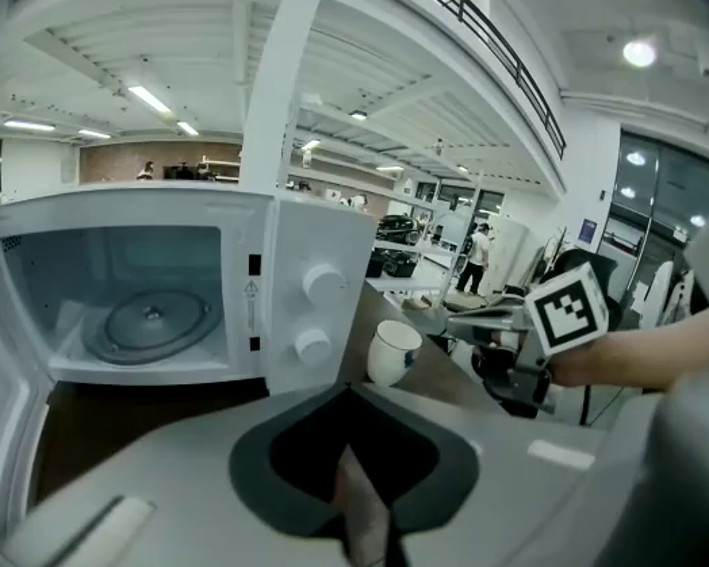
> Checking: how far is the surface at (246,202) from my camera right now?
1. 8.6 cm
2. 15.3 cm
2
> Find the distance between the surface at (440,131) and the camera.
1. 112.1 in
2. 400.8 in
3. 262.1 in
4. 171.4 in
1
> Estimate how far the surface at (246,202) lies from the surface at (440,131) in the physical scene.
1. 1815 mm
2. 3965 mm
2
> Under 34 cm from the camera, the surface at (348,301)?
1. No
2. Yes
2
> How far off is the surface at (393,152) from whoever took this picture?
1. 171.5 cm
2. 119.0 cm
1
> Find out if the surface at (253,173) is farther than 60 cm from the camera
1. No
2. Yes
2
